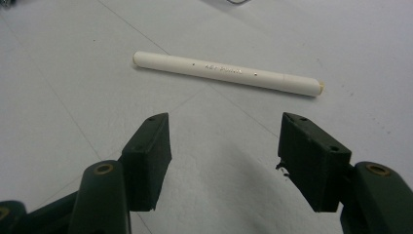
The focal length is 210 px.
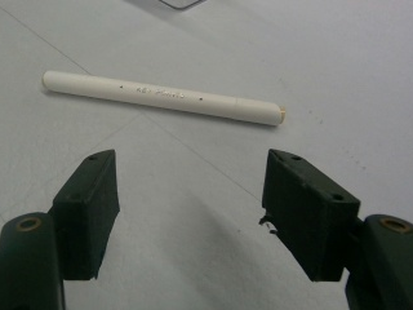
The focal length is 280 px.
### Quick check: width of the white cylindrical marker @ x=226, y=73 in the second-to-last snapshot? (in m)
About 0.012 metres, judging by the image.

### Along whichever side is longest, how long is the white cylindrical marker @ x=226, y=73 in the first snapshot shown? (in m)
Best guess, 0.146 metres.

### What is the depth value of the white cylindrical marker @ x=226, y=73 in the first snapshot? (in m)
0.159 metres.

